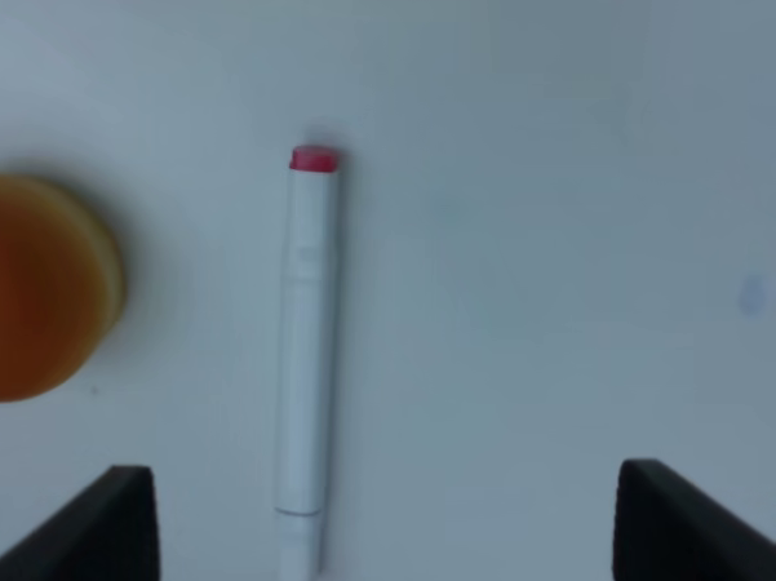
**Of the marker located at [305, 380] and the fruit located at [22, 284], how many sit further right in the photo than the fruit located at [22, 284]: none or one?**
one

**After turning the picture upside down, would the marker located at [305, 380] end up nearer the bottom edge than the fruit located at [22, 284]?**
no

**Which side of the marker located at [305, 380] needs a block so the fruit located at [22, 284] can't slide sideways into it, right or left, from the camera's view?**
left

